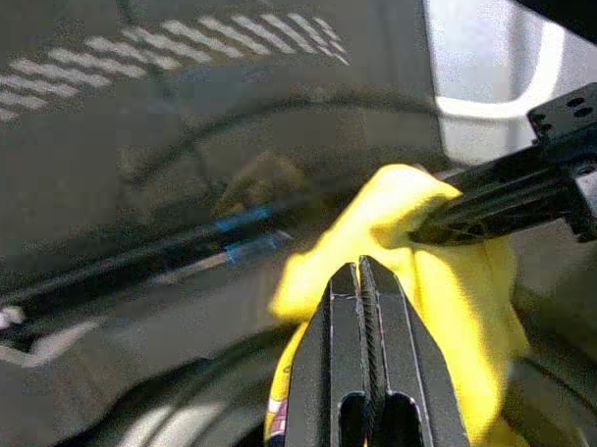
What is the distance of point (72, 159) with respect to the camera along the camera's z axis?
10.24 inches

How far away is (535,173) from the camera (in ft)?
0.55

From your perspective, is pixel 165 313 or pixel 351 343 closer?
pixel 351 343

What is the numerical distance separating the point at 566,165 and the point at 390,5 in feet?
0.70

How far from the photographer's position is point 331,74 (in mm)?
311

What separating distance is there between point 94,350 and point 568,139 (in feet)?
0.98

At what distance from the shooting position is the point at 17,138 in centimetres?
24.4

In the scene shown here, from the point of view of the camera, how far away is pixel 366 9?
303 millimetres

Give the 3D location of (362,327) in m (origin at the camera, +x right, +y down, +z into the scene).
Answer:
(0.013, 0.021, 0.081)

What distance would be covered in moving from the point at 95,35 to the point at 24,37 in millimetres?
36

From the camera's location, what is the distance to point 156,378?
343 millimetres

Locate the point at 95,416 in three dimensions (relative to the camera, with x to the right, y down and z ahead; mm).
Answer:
(-142, 135, 281)

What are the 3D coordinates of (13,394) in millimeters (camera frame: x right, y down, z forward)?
(-175, 105, 248)

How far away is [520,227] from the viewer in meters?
0.17

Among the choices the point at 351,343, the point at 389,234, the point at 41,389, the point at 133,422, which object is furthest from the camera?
the point at 133,422

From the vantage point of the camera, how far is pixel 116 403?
0.33 meters

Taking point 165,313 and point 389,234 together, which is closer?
point 389,234

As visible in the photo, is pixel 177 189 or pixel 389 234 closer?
pixel 389 234

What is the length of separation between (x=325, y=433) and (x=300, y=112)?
10.89 inches

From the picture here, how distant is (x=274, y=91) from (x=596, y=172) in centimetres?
21.3

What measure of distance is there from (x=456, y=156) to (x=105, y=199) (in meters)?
0.30

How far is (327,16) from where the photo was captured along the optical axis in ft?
0.96

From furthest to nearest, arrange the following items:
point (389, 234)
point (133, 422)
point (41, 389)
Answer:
point (133, 422), point (41, 389), point (389, 234)
